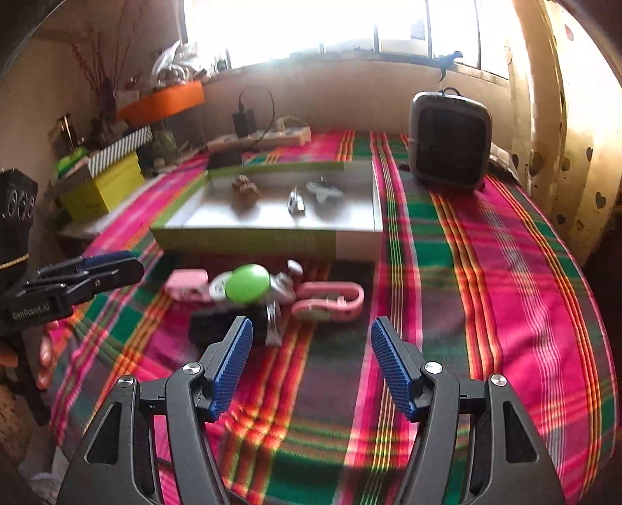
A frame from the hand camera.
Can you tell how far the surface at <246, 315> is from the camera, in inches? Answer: about 6.0 inches
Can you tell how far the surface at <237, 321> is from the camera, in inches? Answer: about 4.3 inches
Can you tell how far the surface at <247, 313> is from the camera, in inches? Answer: about 6.0 inches
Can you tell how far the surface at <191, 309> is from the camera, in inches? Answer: about 7.3 inches
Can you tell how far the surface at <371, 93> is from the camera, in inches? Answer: about 18.8 inches
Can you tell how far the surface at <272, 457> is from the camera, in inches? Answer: about 3.9 inches
